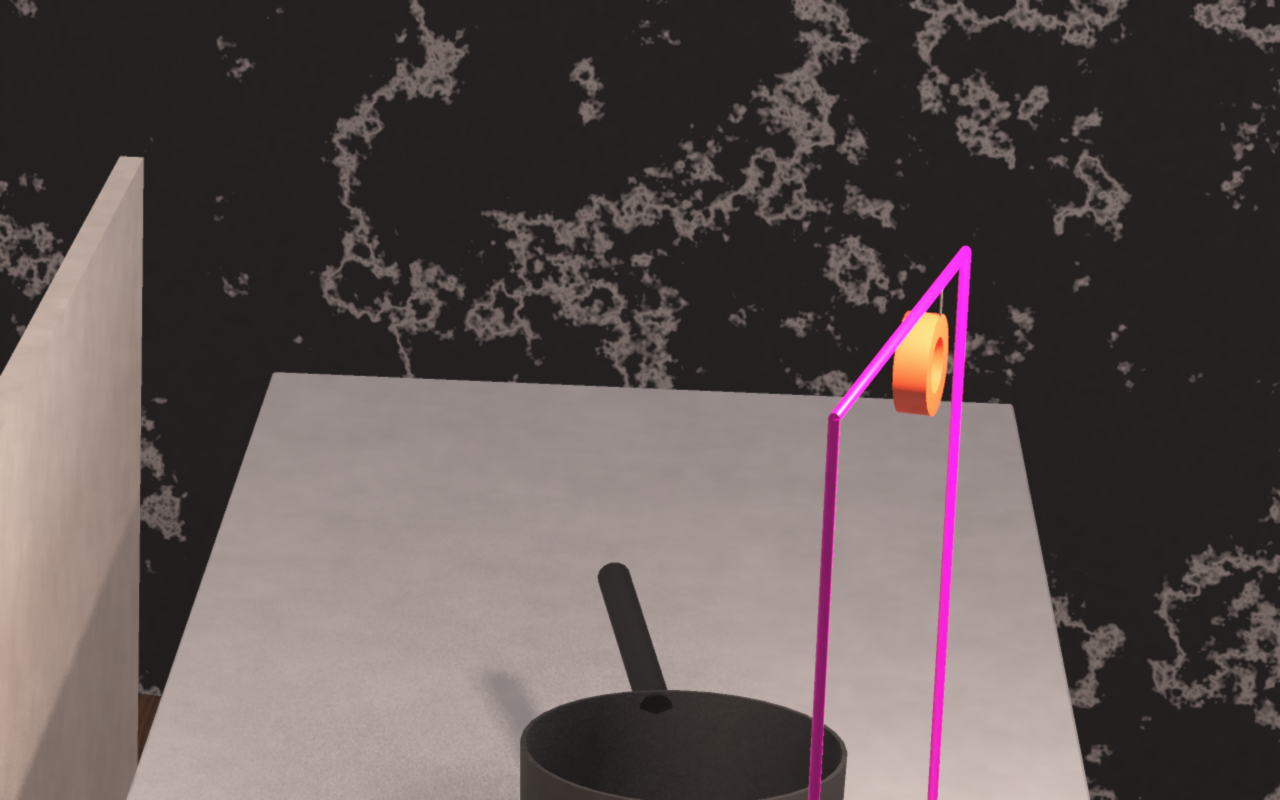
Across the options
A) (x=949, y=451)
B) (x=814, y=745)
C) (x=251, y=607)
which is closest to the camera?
(x=814, y=745)

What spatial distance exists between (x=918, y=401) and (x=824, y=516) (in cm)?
26.5

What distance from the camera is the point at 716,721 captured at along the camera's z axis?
9.811 ft

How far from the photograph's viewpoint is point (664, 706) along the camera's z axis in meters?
2.989

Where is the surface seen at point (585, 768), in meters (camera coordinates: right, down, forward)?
(-0.034, 0.231, 2.979)

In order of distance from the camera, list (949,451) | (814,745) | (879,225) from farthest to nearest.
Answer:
(879,225), (949,451), (814,745)

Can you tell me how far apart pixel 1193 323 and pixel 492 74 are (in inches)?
33.99

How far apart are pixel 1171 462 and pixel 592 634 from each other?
212.3cm

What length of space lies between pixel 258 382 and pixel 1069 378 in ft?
3.228

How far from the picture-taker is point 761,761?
2984mm

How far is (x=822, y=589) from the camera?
7.818ft

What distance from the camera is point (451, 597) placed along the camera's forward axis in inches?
137.98

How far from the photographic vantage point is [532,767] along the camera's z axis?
9.375 ft

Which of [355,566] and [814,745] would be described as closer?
[814,745]

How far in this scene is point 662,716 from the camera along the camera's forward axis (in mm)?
2991

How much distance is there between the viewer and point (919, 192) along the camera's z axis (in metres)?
5.444

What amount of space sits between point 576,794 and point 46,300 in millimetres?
908

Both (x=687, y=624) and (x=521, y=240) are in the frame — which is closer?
(x=687, y=624)

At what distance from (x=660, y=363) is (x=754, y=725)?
2.605 metres

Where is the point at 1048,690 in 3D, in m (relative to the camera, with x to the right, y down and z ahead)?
(0.289, 0.206, 3.360)

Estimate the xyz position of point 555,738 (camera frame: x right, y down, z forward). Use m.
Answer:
(-0.053, 0.211, 2.953)

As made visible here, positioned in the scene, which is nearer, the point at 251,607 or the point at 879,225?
the point at 251,607

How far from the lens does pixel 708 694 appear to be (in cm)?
298.7
